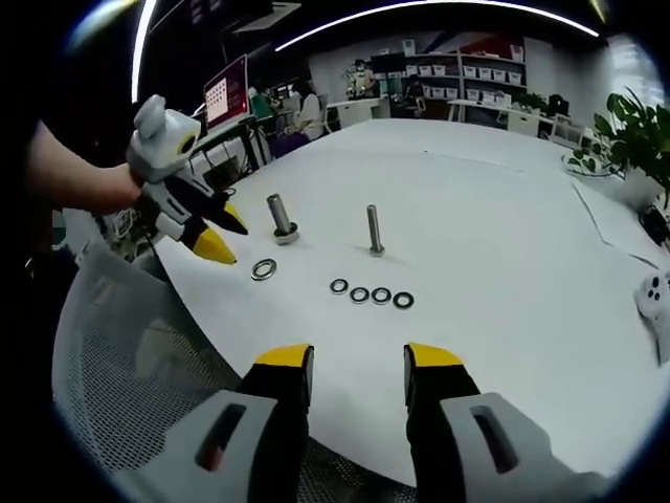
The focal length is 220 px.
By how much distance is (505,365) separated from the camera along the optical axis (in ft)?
0.413

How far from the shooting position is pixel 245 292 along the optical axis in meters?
0.240

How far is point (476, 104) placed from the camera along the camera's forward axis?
6.587 feet

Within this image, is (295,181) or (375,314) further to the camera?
(295,181)

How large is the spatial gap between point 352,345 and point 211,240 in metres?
0.168

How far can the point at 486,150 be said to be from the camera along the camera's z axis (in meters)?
0.492

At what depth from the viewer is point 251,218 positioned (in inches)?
15.15

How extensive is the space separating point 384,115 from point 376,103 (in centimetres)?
30.2

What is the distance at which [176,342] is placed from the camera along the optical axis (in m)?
0.191

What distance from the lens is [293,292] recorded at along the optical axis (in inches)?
9.00

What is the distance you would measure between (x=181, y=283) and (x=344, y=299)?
0.269m

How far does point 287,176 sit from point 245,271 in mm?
336

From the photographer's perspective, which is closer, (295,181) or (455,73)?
(295,181)

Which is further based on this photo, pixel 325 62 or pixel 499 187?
pixel 325 62

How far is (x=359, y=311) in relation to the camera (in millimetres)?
198

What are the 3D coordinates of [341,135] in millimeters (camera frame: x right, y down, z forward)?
(-28, -466, 817)

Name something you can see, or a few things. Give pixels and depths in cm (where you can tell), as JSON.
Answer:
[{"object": "washer", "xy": [263, 270], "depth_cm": 26.4}, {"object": "grey mesh chair", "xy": [136, 355]}]

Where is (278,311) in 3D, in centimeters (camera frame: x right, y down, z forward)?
(-7.1, 6.3, 21.2)
